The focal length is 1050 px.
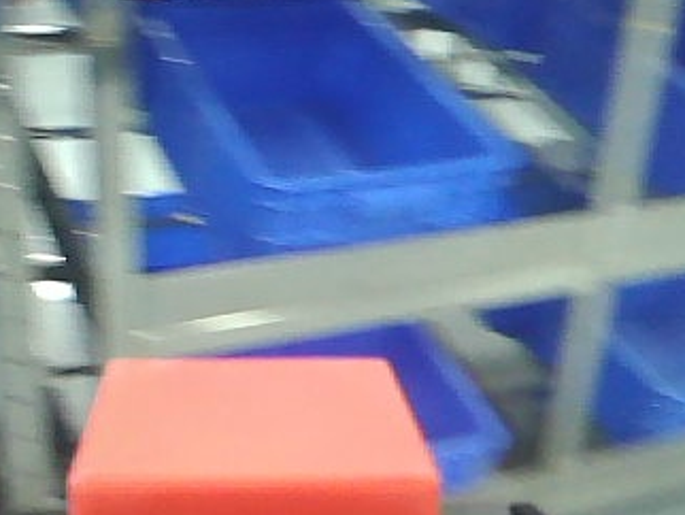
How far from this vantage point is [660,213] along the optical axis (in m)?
1.393

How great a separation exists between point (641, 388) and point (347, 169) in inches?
23.10

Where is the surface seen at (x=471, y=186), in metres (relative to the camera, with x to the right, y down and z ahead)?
(0.135, -0.075, 1.130)

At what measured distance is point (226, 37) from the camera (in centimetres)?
141.0

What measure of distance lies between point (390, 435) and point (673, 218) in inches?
52.36

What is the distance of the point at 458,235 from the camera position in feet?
3.963

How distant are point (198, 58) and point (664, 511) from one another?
3.137 feet

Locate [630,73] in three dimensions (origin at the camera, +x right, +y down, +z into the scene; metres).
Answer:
(0.335, -0.215, 1.285)

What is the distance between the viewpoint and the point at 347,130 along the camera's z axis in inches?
55.61

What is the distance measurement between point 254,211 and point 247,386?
3.211 ft

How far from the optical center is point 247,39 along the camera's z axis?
1.424m

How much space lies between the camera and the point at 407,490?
0.091 metres

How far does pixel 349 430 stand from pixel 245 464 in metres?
0.012

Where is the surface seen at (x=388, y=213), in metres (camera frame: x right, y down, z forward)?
(0.050, -0.048, 1.169)

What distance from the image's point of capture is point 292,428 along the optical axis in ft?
0.326

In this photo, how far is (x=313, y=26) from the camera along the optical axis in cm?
143.8

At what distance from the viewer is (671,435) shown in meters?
1.661
